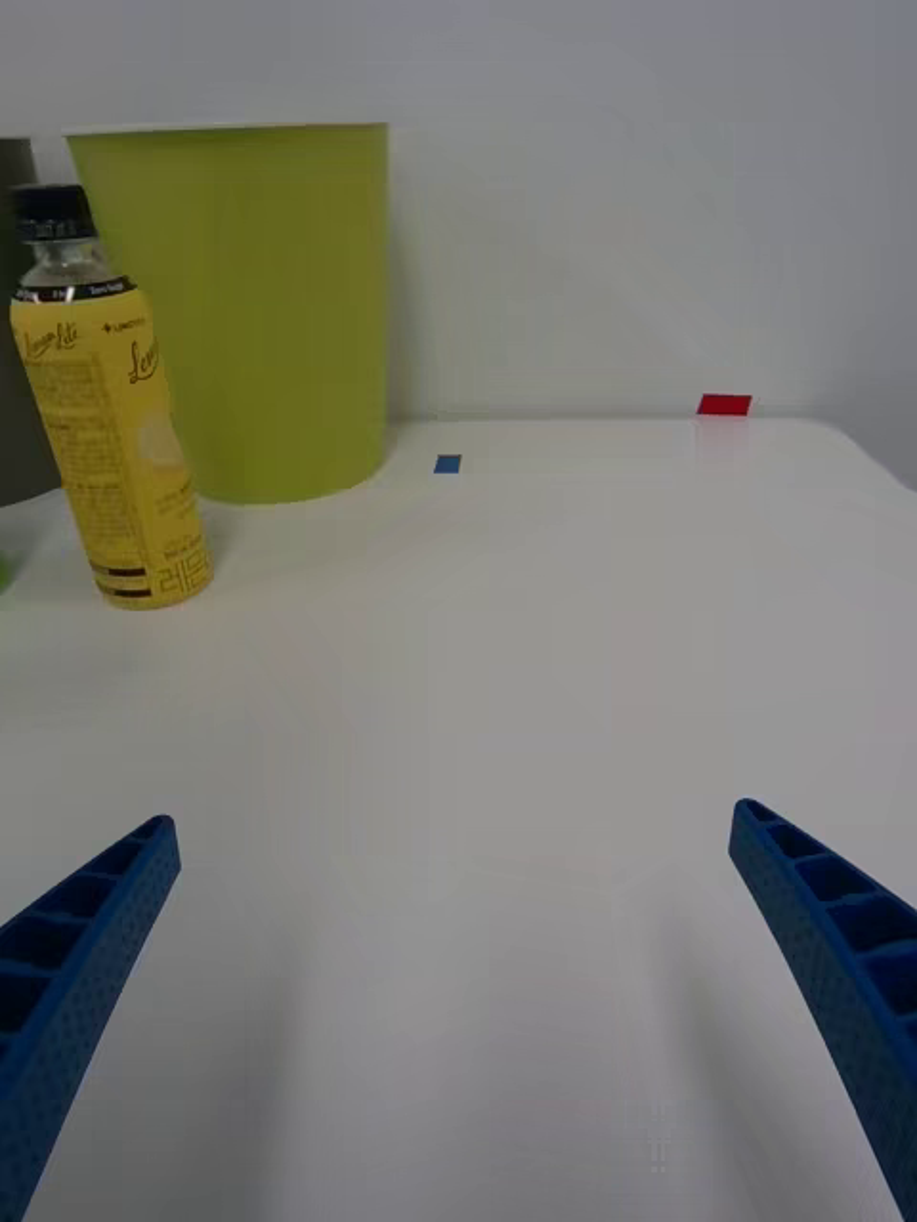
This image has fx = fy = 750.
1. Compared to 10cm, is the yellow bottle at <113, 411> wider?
no
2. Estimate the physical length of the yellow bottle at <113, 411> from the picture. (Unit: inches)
8.1in
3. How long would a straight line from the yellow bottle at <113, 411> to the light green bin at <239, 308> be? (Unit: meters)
0.135m
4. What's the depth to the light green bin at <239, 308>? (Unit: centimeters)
45.7cm
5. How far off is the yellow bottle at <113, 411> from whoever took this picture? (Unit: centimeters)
36.0cm
